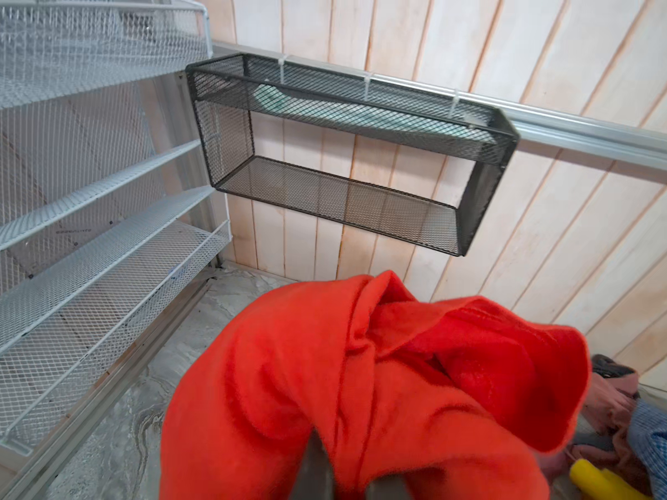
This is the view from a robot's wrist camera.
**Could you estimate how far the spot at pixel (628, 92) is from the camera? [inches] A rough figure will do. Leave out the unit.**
12

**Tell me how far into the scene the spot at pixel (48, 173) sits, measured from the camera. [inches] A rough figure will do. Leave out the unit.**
14

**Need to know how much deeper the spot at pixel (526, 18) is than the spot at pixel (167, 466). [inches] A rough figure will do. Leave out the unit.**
8

